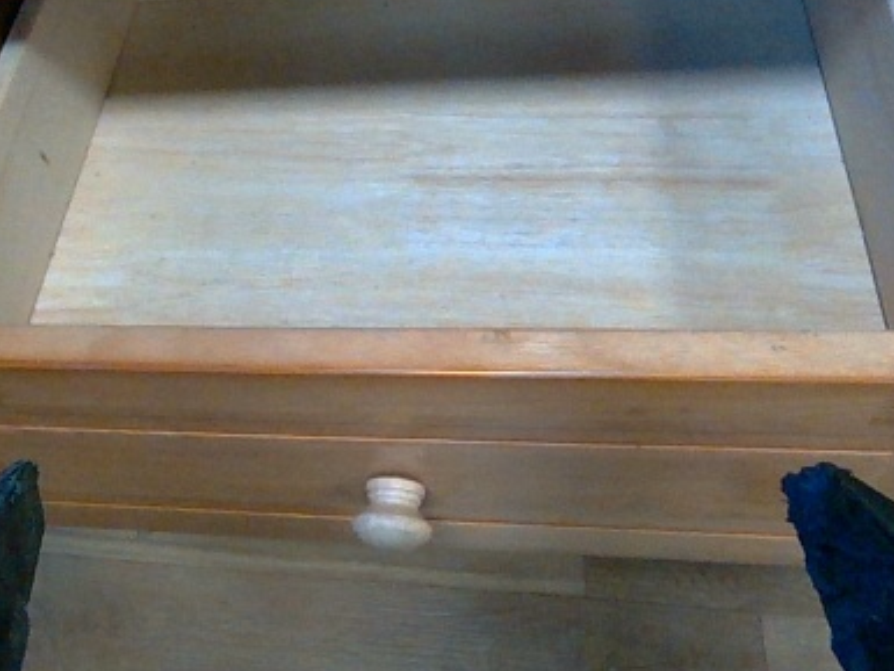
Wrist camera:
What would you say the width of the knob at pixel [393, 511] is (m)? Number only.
0.02

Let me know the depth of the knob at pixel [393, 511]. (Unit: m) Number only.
0.28

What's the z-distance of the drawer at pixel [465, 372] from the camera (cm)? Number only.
23

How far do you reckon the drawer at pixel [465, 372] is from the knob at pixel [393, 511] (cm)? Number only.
7

